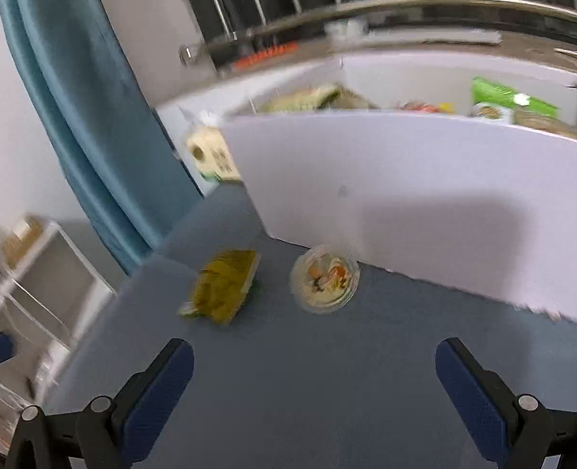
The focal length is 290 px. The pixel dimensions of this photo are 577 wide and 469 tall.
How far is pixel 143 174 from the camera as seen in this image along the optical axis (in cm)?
57.0

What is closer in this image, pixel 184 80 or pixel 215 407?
pixel 215 407

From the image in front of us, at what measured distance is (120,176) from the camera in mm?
530

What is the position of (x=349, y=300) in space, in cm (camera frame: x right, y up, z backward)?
(4.2, -4.5, -19.5)

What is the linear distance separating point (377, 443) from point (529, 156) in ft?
0.52

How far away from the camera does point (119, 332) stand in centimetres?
24.3

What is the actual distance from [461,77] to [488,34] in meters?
0.27

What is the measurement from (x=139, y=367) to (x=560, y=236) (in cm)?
30.3

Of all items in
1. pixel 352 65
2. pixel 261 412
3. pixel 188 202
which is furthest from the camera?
pixel 188 202

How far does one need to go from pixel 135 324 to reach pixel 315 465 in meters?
0.21

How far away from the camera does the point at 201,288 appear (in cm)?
20.9

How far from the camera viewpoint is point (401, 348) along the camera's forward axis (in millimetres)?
156

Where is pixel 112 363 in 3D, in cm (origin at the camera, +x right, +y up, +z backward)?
(-16.4, -11.3, -21.5)

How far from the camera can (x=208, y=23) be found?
700mm

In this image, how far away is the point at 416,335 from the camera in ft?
0.52

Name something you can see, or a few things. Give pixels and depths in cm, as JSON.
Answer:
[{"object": "small round snack cup", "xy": [325, 281], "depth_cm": 18.6}, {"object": "white box", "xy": [436, 195], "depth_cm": 13.7}, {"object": "green packet", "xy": [513, 99], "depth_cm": 17.0}, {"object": "yellow-green snack packet", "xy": [224, 285], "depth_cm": 20.6}]

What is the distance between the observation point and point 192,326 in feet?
0.73

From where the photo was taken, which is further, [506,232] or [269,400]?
[269,400]
